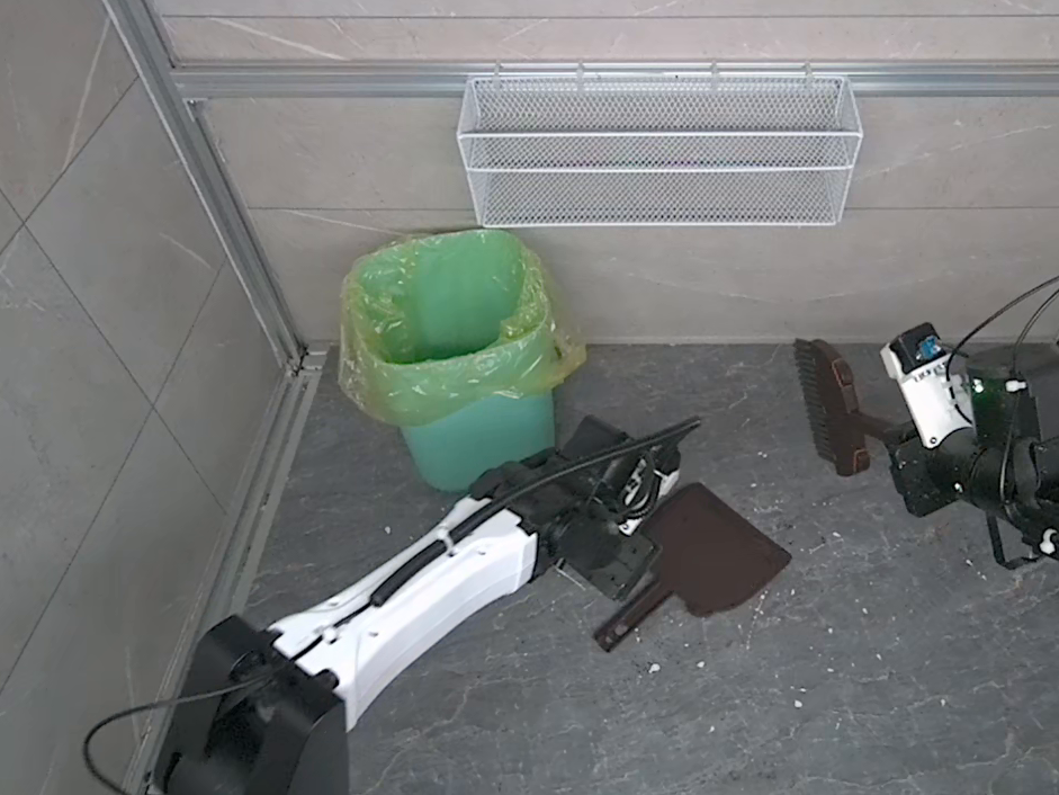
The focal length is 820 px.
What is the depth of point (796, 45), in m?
0.92
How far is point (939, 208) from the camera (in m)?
1.09
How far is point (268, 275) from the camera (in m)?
1.15
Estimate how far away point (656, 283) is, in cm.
118.7
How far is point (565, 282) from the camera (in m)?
1.20
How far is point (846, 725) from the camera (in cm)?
87.7
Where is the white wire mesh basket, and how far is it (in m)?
(530, 164), 0.955 m
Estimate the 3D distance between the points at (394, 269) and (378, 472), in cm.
28.3
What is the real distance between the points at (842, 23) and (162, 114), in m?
0.78
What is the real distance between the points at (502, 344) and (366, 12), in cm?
39.1
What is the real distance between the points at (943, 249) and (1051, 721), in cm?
61.6
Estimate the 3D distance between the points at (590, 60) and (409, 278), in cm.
32.7
